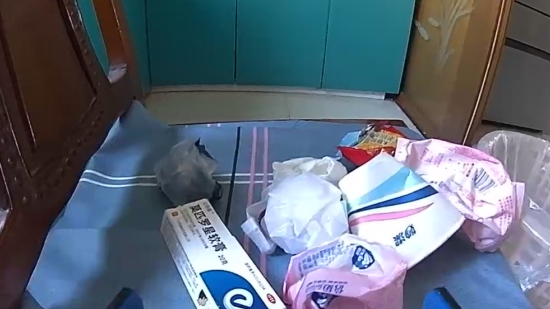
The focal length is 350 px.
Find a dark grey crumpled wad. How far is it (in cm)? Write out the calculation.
Position in the image: (186, 171)
Edges: (156, 177), (218, 166)
Size in pixels = √((218 − 156)² + (177 − 166)²) = 63 px
True size ≈ 6.1 cm
Depth = focal length × true size / size in pixels = 350 × 6.1 / 63 = 33.9 cm
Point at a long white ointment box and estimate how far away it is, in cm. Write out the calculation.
Position in the image: (220, 269)
Edges: (185, 288), (246, 254)
Size in pixels = √((246 − 185)² + (288 − 254)²) = 70 px
True size ≈ 5.3 cm
Depth = focal length × true size / size in pixels = 350 × 5.3 / 70 = 26.5 cm
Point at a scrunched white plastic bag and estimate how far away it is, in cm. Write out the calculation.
Position in the image: (303, 213)
Edges: (260, 226), (341, 196)
Size in pixels = √((341 − 260)² + (226 − 196)²) = 86 px
True size ≈ 6.4 cm
Depth = focal length × true size / size in pixels = 350 × 6.4 / 86 = 26.0 cm
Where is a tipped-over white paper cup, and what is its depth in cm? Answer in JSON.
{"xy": [399, 207], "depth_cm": 25.2}
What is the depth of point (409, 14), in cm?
141.5
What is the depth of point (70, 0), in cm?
24.1
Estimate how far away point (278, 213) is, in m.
0.250
